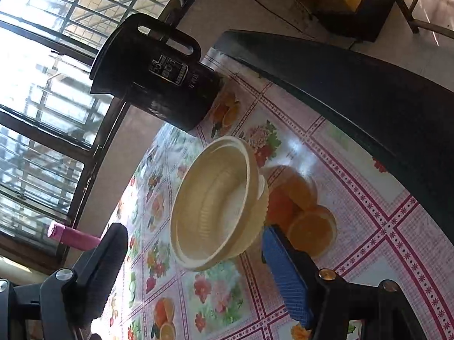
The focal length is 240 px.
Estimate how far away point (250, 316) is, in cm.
17.7
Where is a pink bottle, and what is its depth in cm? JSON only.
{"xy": [81, 241], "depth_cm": 71.5}
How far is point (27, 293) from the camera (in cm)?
6.0
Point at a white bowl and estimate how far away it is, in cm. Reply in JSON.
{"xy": [221, 201], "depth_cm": 29.3}
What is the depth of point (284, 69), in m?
0.270
